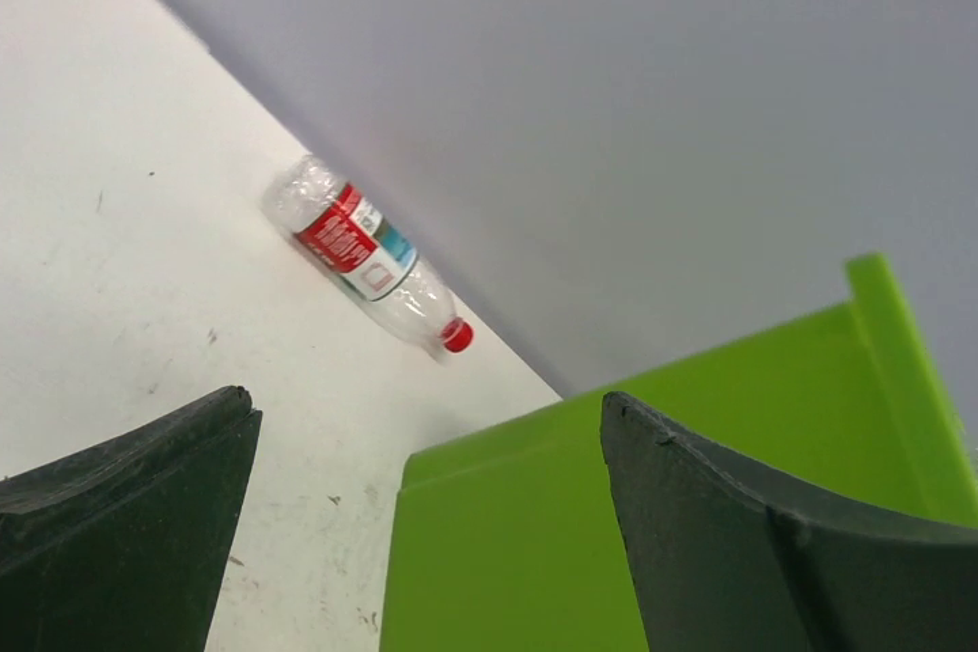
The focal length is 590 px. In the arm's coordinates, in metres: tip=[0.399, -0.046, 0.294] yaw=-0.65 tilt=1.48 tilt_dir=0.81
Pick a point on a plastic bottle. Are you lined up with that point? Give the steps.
Plastic bottle: pixel (318, 207)
Where the gripper would land, going straight down: (43, 543)
Error right in the image: about 0.103 m
Error up in the image: about 0.281 m
Image right, in the arm's axes = (cos(yaw), sin(yaw)) = (cos(-0.65), sin(-0.65)) = (0.796, -0.605)
Image up, in the arm's axes = (-sin(yaw), cos(yaw)) = (0.605, 0.796)
Move = error right * image right + error up * image up = 0.103 * (0.796, -0.605) + 0.281 * (0.605, 0.796) = (0.252, 0.161) m
Target = tip + move = (0.399, -0.046) + (0.252, 0.161) = (0.651, 0.115) m
Length of the move = sqrt(0.252^2 + 0.161^2) = 0.299 m
Lined up (within 0.02 m)? 0.299 >= 0.02, so no
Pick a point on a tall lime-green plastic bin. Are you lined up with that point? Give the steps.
Tall lime-green plastic bin: pixel (814, 394)
Where the gripper would land, going straight down: (43, 543)
Error right in the image: about 0.232 m
Error up in the image: about 0.066 m
Image right, in the arm's axes = (cos(yaw), sin(yaw)) = (cos(-0.65), sin(-0.65)) = (0.796, -0.605)
Image up, in the arm's axes = (-sin(yaw), cos(yaw)) = (0.605, 0.796)
Move = error right * image right + error up * image up = 0.232 * (0.796, -0.605) + 0.066 * (0.605, 0.796) = (0.225, -0.088) m
Target = tip + move = (0.399, -0.046) + (0.225, -0.088) = (0.624, -0.134) m
Length of the move = sqrt(0.225^2 + (-0.088)^2) = 0.242 m
Lined up (within 0.02 m)? 0.242 >= 0.02, so no
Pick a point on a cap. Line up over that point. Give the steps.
Cap: pixel (458, 332)
Where the gripper would land, going straight down: (43, 543)
Error right in the image: about 0.282 m
Error up in the image: about 0.240 m
Image right, in the arm's axes = (cos(yaw), sin(yaw)) = (cos(-0.65), sin(-0.65)) = (0.796, -0.605)
Image up, in the arm's axes = (-sin(yaw), cos(yaw)) = (0.605, 0.796)
Move = error right * image right + error up * image up = 0.282 * (0.796, -0.605) + 0.240 * (0.605, 0.796) = (0.370, 0.020) m
Target = tip + move = (0.399, -0.046) + (0.370, 0.020) = (0.769, -0.026) m
Length of the move = sqrt(0.370^2 + 0.020^2) = 0.371 m
Lined up before moving (within 0.02 m)? 0.371 >= 0.02, so no
